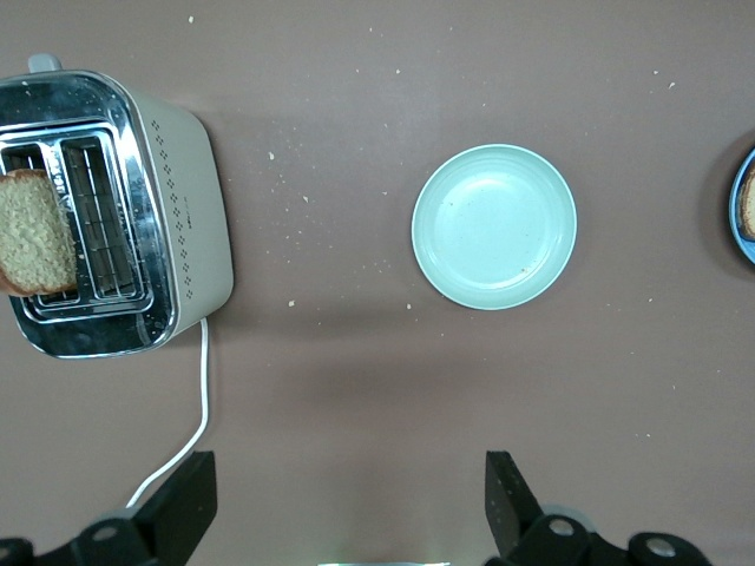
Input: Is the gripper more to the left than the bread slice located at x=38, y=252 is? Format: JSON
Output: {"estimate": false}
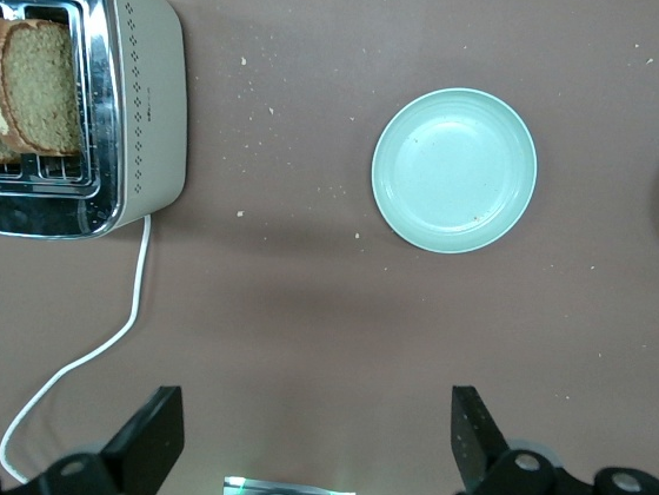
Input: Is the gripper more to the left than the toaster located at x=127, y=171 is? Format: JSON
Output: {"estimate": false}
